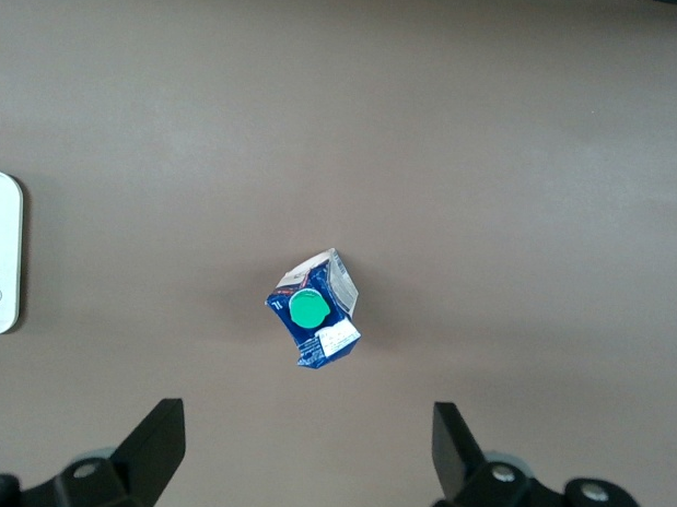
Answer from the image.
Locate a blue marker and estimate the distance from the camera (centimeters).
No blue marker in view.

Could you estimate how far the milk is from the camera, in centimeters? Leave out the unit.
36.7

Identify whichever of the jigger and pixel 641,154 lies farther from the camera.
Not in this picture.

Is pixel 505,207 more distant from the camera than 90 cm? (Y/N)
N.

